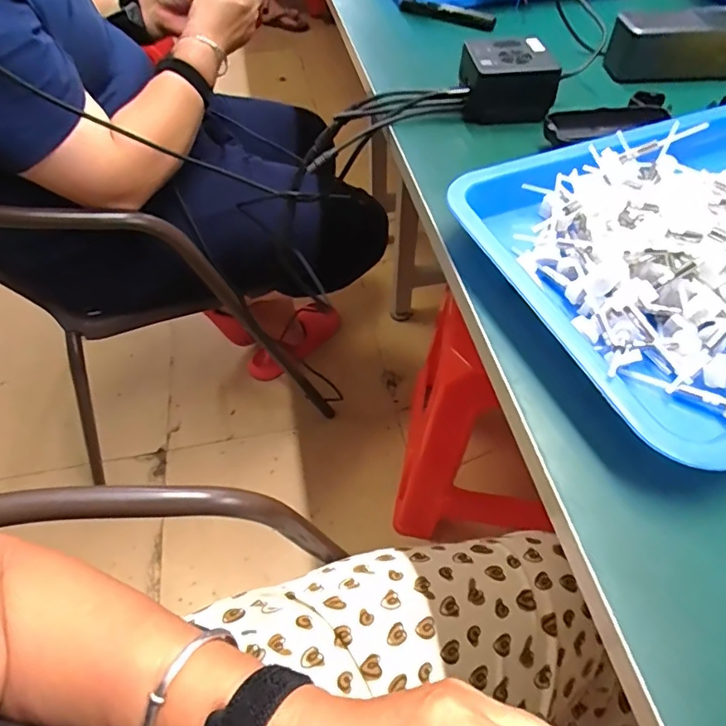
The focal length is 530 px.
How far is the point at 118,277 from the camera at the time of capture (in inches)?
30.61

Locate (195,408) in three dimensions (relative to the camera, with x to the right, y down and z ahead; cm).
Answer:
(-40.2, 11.0, 126.0)

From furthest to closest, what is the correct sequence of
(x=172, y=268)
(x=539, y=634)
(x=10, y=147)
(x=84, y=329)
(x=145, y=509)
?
(x=84, y=329)
(x=172, y=268)
(x=10, y=147)
(x=539, y=634)
(x=145, y=509)

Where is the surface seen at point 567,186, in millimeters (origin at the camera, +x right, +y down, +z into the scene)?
(146, -126, 377)

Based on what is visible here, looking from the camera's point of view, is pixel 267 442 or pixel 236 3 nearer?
pixel 236 3

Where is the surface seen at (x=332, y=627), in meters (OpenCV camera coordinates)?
(-0.024, 0.212, 0.422)

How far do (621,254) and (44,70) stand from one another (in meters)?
0.588

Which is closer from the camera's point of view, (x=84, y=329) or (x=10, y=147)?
(x=10, y=147)

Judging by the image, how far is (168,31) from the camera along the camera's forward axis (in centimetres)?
85.4

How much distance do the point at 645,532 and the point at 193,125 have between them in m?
0.670

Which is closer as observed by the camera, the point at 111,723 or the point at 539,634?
the point at 111,723

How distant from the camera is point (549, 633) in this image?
1.488 feet

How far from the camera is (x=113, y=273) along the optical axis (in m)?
0.767

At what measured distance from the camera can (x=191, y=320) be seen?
4.209ft

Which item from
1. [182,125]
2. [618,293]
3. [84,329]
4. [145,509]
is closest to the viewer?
[618,293]

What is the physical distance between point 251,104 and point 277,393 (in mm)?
622

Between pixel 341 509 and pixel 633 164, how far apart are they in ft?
2.832

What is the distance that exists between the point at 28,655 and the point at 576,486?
289 millimetres

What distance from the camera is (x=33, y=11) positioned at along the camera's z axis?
22.72 inches

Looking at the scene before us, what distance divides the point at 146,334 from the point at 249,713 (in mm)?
1190

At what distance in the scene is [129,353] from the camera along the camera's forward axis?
133.4cm

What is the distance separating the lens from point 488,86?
47.8cm

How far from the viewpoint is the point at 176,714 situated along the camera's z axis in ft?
0.810
